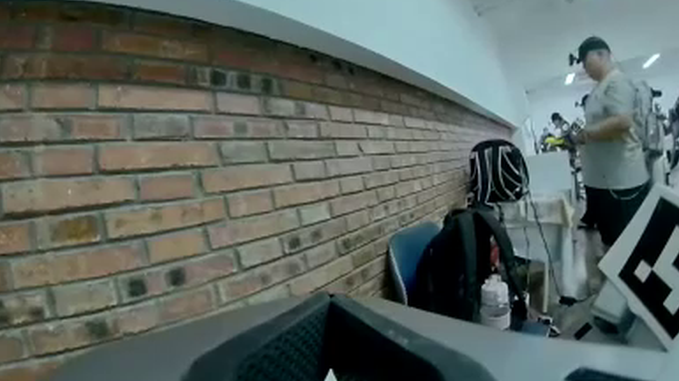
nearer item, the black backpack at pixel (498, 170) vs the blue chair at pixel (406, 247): The blue chair
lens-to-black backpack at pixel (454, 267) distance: 72.8 cm
